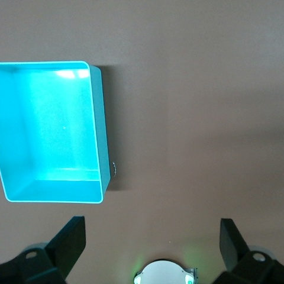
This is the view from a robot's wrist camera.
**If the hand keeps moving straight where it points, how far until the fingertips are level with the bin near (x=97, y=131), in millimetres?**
381

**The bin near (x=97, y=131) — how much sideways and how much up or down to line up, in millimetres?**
left 154; up 61

